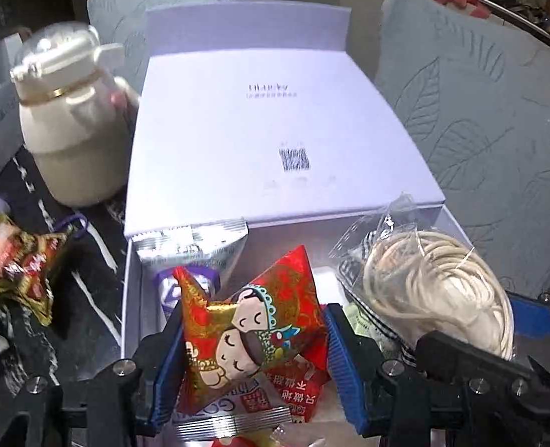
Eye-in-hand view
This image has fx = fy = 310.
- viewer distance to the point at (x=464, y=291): 122 mm
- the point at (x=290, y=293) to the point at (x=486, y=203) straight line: 395 mm
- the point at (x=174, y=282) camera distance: 146 mm
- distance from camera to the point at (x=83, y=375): 158 mm
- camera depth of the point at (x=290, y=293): 103 mm
